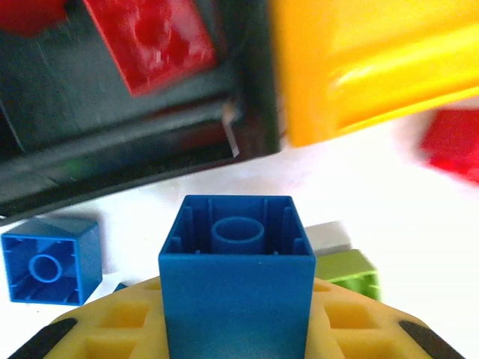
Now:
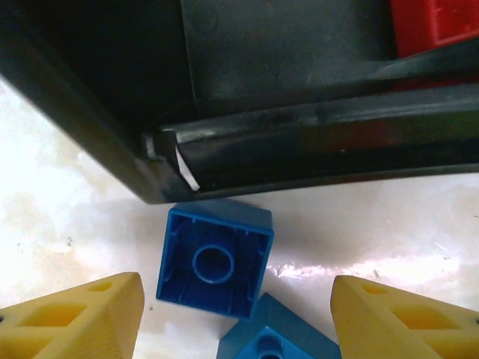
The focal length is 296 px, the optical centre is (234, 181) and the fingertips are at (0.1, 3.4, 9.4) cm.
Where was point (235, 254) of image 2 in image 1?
[60, 257]
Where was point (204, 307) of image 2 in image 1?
[49, 301]
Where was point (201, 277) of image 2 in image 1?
[40, 279]
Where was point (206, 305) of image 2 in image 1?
[50, 299]
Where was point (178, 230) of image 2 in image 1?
[15, 248]
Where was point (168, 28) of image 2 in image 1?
out of view
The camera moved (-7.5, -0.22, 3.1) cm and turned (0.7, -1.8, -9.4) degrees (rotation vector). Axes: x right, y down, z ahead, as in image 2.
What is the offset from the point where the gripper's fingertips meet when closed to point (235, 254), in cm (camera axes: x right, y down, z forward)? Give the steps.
Same point in image 1: (60, 257)
Lens distortion: small
Without the rotation = (60, 257) rotated by (-0.7, 1.8, 9.4) degrees = (62, 231)
Parallax in x = 62 - 235 = -173 px
Pixels from centre = 62 - 234 = -172 px
Depth = (focal length × move right - pixels from centre × move ahead) / parallax = (296 × (-7.5) - (-172) × 3.1) / (-173) = (-2220 - (-533.2)) / (-173) = -1686.8 / (-173) = 9.8 cm
Right of the camera = (x - centre x) × depth / focal length = (235 - 234) × 9.8 / 296 = 0.0 cm
Down from the camera = (y - centre y) × depth / focal length = (254 - 181) × 9.8 / 296 = 2.4 cm
From the fingertips = (right, down, depth) - fingertips = (0.0, 2.4, 9.8) - (0.1, 3.4, 9.4) = (-0.1, -1.0, 0.4) cm
Between the fingers? maybe
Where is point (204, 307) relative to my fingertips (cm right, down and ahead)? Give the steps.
Same point in image 1: (49, 301)
Lens distortion: small
Without the rotation = (49, 301) rotated by (-0.7, 1.8, 9.4) degrees = (44, 272)
Parallax in x = 44 - 204 = -160 px
Pixels from centre = 44 - 234 = -190 px
Depth = (focal length × move right - pixels from centre × move ahead) / parallax = (296 × (-7.5) - (-190) × 3.1) / (-160) = (-2220 - (-589)) / (-160) = -1631 / (-160) = 10.2 cm
Right of the camera = (x - centre x) × depth / focal length = (204 - 234) × 10.2 / 296 = -1.0 cm
Down from the camera = (y - centre y) × depth / focal length = (307 - 181) × 10.2 / 296 = 4.3 cm
From the fingertips = (right, down, depth) - fingertips = (-1.0, 4.3, 10.2) - (0.1, 3.4, 9.4) = (-1.1, 0.9, 0.8) cm
Between the fingers? maybe
